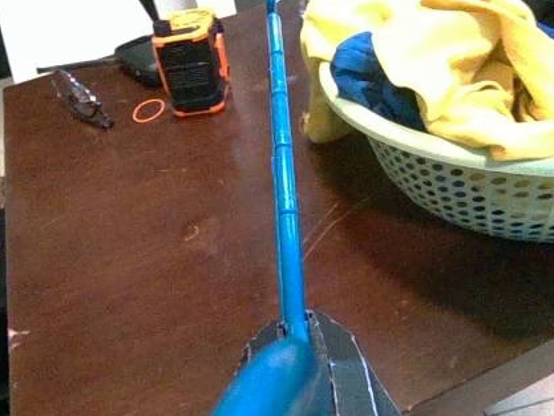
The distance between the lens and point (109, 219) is 0.41 m.
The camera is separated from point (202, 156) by 0.46 m.
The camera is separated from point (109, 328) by 0.32 m.
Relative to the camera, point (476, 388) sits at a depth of 0.27 m.
